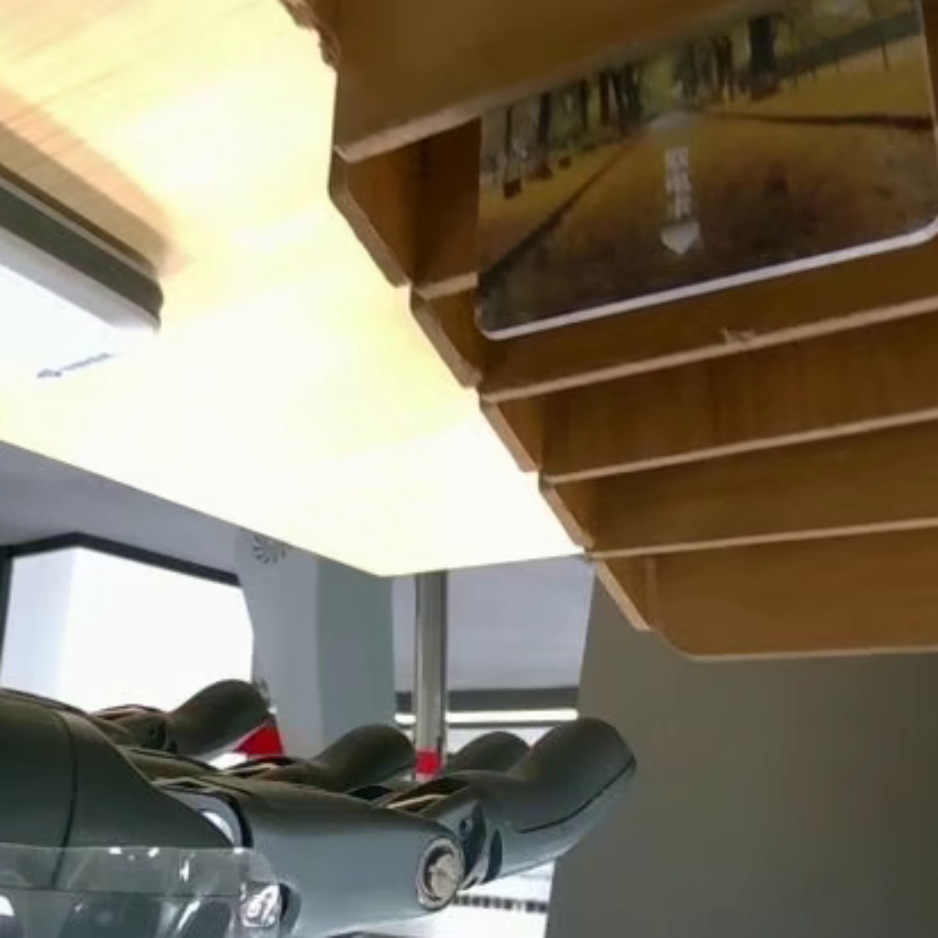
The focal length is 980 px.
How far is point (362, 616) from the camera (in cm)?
164.4
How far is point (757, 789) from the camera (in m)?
0.320
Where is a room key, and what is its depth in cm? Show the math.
Position in the image: (712, 160)
Endpoints: (478, 200), (931, 95)
Apparent size = sqrt((931 - 478)**2 + (200 - 95)**2) = 465 px
Physical size ~ 5.6 cm
Depth = focal length * physical size / apparent size = 980 * 5.6 / 465 = 11.8 cm
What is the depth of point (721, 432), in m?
0.186
